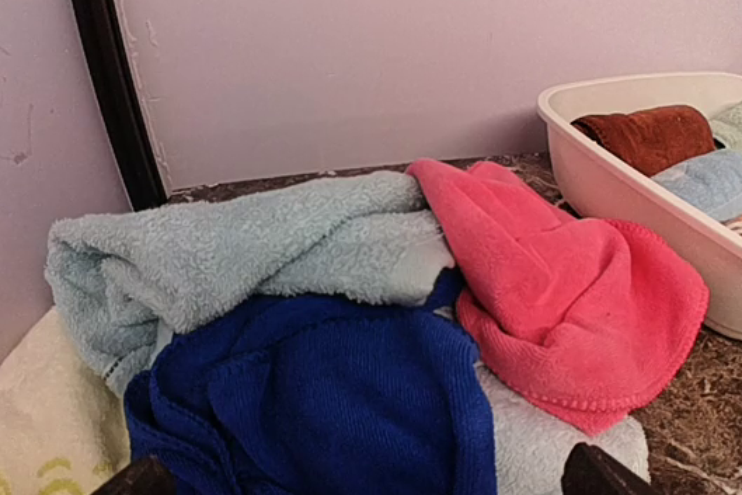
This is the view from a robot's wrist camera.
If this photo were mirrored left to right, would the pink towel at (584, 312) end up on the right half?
no
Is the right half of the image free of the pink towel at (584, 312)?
no
